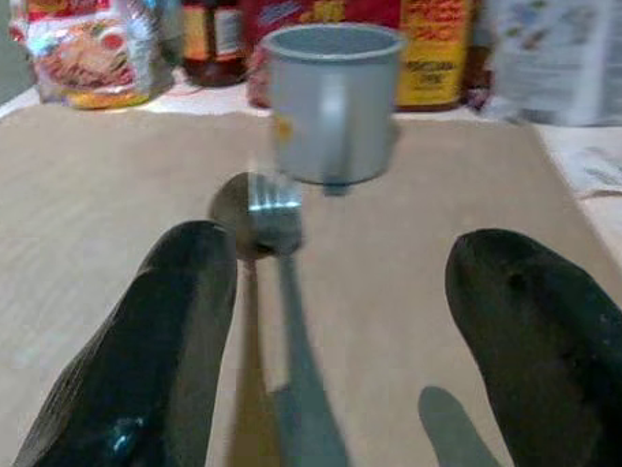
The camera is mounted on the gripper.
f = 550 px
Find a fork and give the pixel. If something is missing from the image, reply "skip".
298,352
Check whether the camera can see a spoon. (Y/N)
Y.
